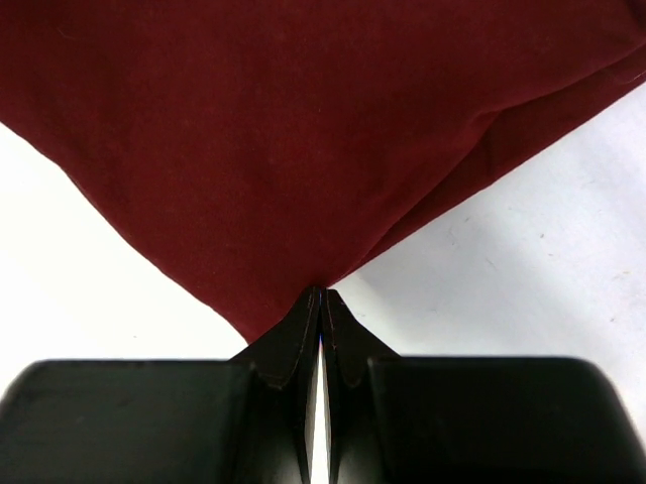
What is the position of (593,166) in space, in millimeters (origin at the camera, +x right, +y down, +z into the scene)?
(107, -29, 154)

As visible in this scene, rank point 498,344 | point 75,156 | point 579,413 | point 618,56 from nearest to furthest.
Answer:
point 579,413 → point 618,56 → point 75,156 → point 498,344

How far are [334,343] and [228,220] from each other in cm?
7.9

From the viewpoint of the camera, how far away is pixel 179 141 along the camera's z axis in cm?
14.4

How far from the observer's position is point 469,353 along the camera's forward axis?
0.646ft

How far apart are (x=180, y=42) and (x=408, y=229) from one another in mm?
105

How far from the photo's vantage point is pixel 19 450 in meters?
0.030

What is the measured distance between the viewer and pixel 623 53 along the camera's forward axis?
12.4 centimetres

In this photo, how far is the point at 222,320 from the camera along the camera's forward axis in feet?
0.643

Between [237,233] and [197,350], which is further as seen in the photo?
[197,350]

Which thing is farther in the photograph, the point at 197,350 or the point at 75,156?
the point at 197,350

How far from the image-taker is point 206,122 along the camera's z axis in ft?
0.461

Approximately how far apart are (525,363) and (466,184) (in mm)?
126

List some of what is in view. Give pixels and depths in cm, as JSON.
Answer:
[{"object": "maroon cloth", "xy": [303, 141], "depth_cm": 14.1}]

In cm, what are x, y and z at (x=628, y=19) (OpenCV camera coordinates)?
(9.5, -6.8, 12.1)

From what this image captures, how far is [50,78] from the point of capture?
0.140 m

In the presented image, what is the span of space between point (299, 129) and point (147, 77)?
0.181ft

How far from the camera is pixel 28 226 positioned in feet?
0.587
